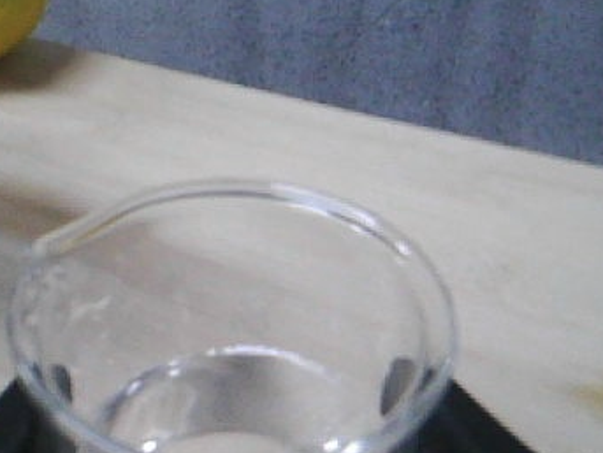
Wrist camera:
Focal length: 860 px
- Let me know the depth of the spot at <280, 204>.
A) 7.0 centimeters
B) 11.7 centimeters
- B
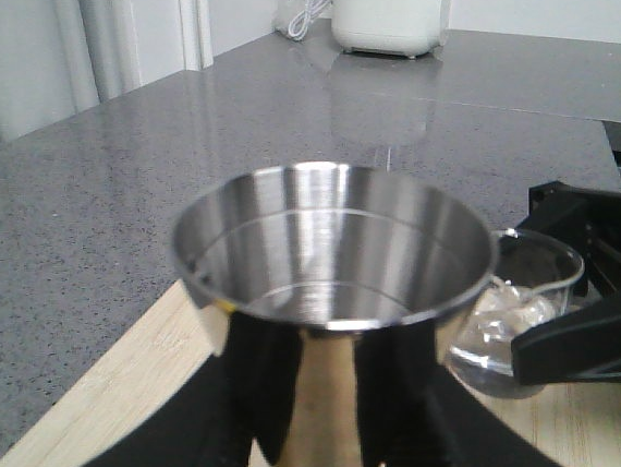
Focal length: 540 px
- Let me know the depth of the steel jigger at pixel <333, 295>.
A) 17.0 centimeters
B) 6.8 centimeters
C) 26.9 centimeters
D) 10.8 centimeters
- D
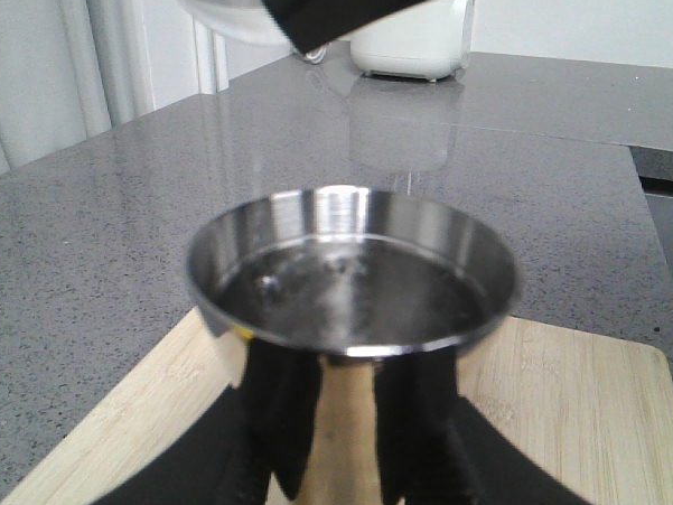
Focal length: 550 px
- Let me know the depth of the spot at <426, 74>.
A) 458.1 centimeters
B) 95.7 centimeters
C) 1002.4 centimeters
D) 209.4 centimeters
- B
